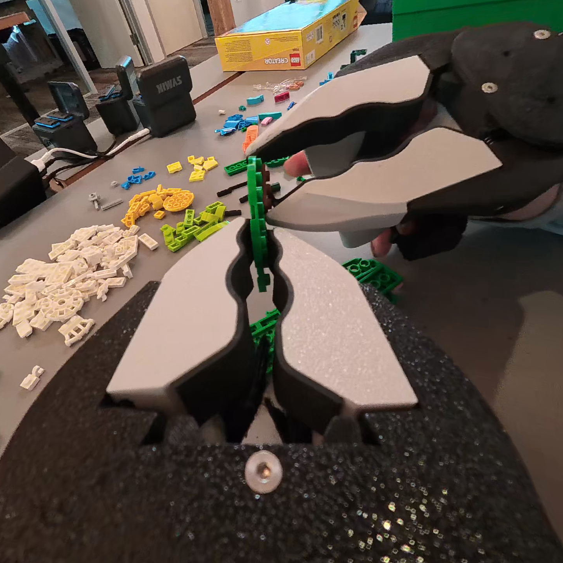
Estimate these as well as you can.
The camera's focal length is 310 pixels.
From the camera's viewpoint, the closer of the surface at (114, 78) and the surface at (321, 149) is the surface at (321, 149).
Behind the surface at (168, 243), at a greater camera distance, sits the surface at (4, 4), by 224 cm.
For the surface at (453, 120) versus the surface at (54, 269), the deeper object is the surface at (54, 269).
